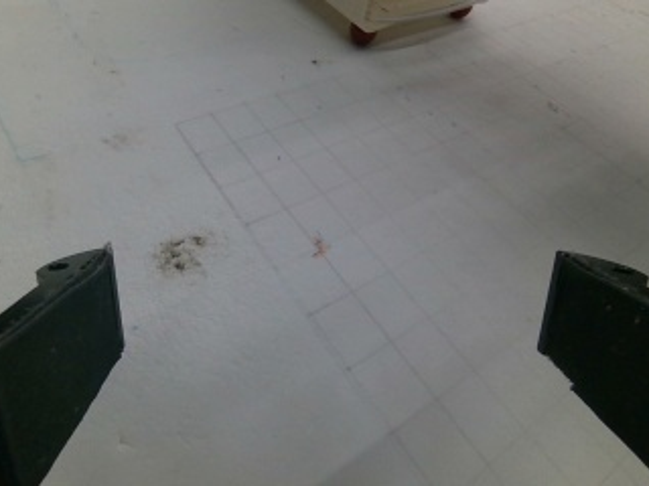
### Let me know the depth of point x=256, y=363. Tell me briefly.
About 15.2cm from the camera.

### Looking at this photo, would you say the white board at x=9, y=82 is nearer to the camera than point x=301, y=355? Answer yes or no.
No.

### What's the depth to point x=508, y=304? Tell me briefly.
Maybe 18.6cm.

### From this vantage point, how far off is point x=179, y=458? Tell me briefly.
Maybe 13.0cm.

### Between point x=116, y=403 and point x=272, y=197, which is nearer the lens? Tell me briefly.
Point x=116, y=403 is in front.

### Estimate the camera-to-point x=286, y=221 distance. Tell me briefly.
About 19.1cm from the camera.

